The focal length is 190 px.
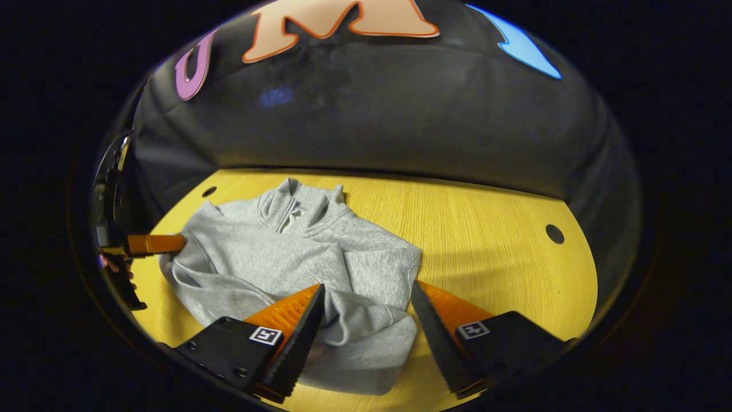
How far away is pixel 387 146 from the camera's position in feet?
1.009

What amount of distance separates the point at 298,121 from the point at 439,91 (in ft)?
0.859

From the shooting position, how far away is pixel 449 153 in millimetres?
291

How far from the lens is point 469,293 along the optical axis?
0.160 metres

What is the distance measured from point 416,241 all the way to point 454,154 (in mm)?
198

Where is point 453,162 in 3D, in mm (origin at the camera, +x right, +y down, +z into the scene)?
(161, -102, 303)

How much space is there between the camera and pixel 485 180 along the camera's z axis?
310 mm

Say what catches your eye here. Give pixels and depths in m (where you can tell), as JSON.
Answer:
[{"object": "garment", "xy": [377, 267], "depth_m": 0.175}, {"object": "sweatshirt", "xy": [297, 252], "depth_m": 0.197}, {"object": "tabletop", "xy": [554, 233]}]

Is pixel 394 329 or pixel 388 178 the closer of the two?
pixel 394 329

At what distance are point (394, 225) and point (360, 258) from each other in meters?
0.082

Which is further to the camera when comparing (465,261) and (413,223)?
(413,223)

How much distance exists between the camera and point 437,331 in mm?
76

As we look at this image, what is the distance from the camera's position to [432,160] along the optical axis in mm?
309

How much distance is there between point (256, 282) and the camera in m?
0.175

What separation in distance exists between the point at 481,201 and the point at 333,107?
320 mm

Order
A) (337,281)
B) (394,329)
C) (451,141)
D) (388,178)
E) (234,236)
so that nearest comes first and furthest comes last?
1. (394,329)
2. (337,281)
3. (234,236)
4. (451,141)
5. (388,178)

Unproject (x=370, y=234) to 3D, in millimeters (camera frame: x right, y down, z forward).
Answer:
(5, 31, 216)

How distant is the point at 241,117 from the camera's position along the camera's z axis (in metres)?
0.290
